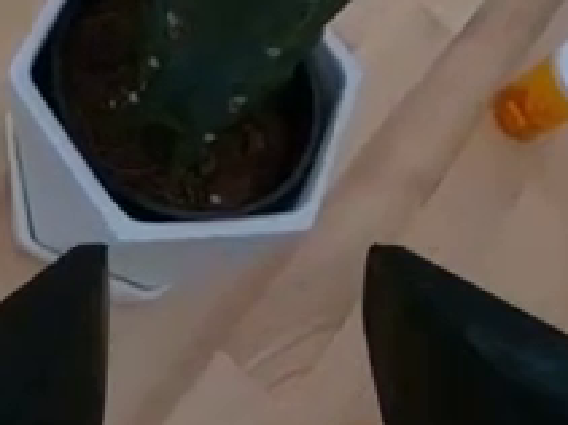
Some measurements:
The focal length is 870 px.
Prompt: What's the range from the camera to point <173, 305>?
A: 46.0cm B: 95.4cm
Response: A

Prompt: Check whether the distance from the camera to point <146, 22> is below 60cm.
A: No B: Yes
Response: B

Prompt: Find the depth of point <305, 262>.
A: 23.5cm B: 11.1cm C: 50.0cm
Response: C

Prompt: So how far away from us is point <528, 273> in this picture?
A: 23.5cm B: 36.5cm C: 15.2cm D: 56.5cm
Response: D

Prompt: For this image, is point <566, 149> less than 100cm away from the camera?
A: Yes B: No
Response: A

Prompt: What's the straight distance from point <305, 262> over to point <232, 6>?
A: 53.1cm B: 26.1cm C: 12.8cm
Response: B

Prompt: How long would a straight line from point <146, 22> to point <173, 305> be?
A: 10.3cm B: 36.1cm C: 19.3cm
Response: C

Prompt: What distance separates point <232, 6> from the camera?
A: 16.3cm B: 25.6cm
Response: B

